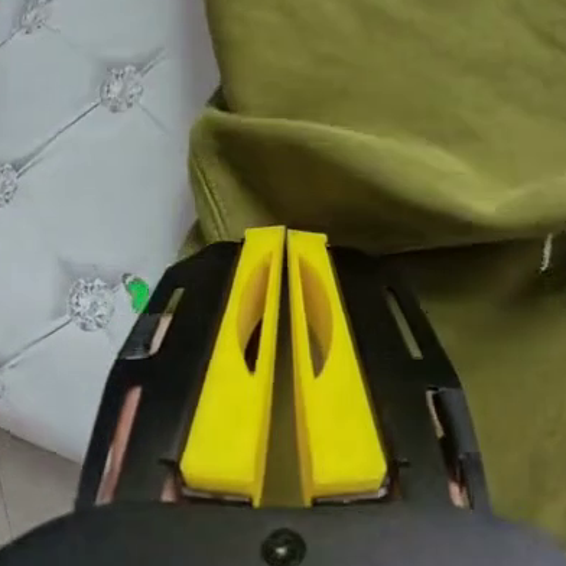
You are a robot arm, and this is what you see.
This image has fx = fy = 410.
| the point at (130, 33) camera range (mm) | 253 |
| depth to the point at (62, 223) (mm) | 269 |
| distance from the point at (62, 223) to the point at (182, 65) (mm) | 142 |
